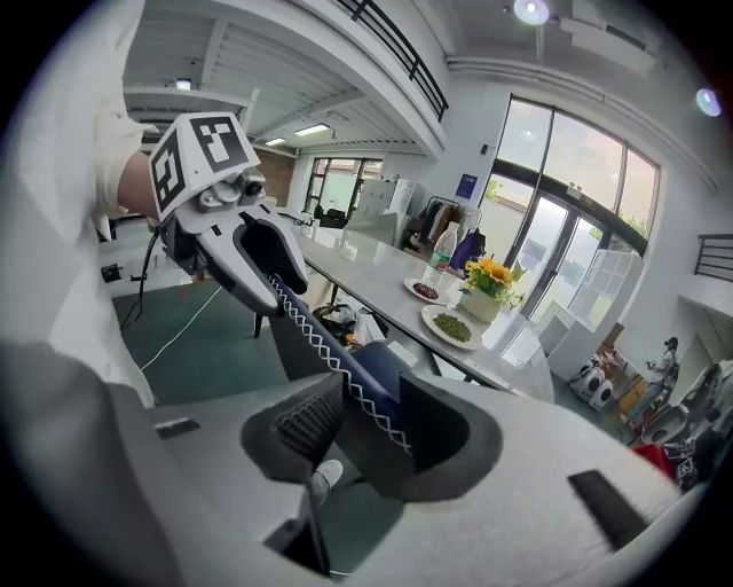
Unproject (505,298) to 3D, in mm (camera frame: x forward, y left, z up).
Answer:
(390, -365, -26)

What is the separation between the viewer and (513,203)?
2.59m

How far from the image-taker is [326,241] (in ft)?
2.49

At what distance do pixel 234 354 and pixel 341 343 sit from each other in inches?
28.84

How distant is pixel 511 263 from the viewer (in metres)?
2.83

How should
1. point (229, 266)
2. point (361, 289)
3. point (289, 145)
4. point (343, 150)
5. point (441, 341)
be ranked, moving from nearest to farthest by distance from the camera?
point (229, 266) → point (441, 341) → point (361, 289) → point (343, 150) → point (289, 145)

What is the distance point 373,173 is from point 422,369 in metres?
4.95

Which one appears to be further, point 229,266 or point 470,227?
point 470,227

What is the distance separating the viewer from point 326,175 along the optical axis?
17.643 feet

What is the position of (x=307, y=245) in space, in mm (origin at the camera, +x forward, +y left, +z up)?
(639, 235, 167)

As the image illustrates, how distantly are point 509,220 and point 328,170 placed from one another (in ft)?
18.52

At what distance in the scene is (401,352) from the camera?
4.281ft

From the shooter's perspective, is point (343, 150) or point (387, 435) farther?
point (343, 150)

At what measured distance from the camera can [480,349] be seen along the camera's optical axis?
0.34m

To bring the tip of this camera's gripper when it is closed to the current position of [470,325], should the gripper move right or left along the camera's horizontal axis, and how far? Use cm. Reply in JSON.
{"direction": "right", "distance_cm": 26.2}

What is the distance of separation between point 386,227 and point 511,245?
2.56 meters

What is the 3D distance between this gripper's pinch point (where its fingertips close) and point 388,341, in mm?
1359

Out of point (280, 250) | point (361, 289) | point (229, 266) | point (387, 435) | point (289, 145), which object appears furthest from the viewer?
point (289, 145)

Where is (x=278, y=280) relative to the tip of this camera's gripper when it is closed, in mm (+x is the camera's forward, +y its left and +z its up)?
(83, 98, 63)

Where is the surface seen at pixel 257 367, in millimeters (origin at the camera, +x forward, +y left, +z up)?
(871, 658, -465)

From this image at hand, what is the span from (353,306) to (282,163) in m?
7.10

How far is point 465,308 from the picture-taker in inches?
19.74

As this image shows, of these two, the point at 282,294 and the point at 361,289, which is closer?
the point at 282,294

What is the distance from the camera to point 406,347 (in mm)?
1384

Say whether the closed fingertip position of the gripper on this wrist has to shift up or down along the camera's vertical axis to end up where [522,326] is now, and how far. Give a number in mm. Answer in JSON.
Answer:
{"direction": "down", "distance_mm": 97}

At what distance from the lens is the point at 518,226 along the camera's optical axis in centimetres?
263.3

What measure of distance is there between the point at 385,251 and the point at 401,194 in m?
3.08
